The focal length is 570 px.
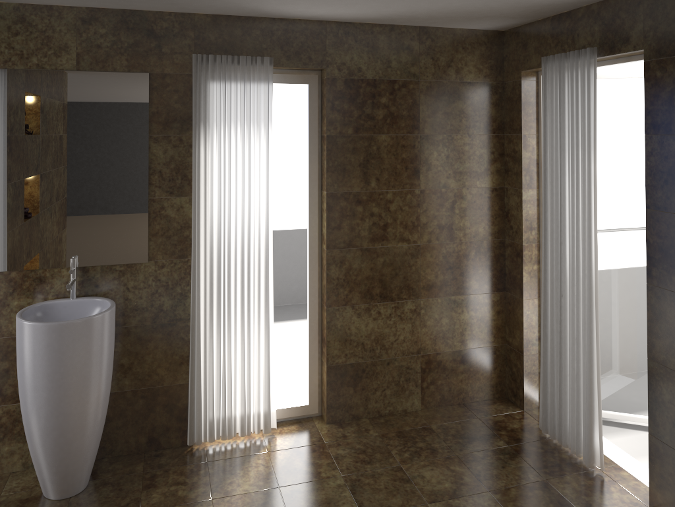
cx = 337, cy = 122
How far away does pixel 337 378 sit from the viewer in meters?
3.54

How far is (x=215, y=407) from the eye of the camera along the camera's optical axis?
3.29m

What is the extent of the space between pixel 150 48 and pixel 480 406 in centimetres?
308

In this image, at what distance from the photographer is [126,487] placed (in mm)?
2893

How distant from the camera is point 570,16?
327cm

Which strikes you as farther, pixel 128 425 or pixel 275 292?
pixel 275 292

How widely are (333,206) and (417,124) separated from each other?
0.77m

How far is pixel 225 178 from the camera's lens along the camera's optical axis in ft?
11.0

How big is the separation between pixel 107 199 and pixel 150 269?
0.47 m

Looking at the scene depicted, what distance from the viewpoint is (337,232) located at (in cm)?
356

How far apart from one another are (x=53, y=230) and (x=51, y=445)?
1045mm

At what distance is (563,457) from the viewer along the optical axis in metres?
3.16

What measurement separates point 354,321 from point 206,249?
3.42 ft

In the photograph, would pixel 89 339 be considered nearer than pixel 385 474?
Yes

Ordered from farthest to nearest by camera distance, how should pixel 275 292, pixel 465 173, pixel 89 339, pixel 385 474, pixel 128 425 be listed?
pixel 275 292 → pixel 465 173 → pixel 128 425 → pixel 385 474 → pixel 89 339

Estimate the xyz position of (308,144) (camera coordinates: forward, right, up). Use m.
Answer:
(3.64, -0.19, -0.14)

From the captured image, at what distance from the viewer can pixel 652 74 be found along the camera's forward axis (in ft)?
8.92

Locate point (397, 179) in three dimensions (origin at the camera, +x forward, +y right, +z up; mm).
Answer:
(3680, 385, -372)

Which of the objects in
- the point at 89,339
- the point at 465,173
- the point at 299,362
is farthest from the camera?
the point at 299,362

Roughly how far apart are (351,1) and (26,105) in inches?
72.4

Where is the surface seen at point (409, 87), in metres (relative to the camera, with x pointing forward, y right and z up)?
(3.72, 0.47, 0.23)

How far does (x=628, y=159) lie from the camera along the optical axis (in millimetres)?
3598

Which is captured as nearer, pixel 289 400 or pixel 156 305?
pixel 156 305
